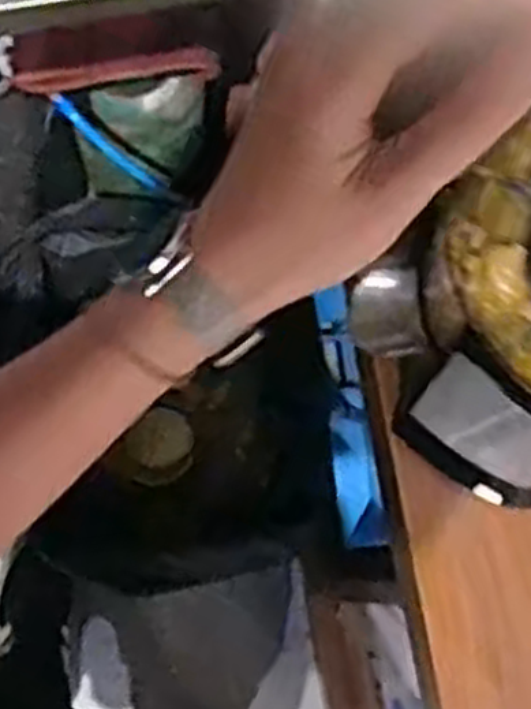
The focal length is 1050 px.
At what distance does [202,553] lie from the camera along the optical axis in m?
1.120

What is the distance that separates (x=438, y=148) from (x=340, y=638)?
102.5 cm

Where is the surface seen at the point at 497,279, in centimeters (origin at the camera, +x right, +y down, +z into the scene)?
(9.6, -3.1, 44.4)

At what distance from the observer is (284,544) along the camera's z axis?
111.1cm

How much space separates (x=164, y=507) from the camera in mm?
1119

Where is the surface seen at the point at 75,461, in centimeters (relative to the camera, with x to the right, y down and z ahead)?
(-6.5, 3.6, 35.4)

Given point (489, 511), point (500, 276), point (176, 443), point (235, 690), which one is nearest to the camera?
point (500, 276)

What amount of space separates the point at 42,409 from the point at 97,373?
2.2cm

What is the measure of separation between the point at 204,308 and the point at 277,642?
1062mm

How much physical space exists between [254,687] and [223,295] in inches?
42.12

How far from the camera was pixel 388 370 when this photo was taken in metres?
0.619

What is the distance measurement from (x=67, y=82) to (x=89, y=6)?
15.65 inches

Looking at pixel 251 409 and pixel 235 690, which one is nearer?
pixel 251 409

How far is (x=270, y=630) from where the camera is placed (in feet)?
4.359

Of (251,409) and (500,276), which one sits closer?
(500,276)

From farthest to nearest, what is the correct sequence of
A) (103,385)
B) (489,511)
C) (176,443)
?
(176,443) → (489,511) → (103,385)

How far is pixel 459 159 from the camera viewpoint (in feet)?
1.029

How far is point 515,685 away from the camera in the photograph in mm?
594

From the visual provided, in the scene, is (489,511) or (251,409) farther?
(251,409)

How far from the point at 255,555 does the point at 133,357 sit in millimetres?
806

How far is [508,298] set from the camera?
0.446m

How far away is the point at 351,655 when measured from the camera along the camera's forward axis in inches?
48.90

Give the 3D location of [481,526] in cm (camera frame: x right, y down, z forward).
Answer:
(12.2, 9.8, 60.8)
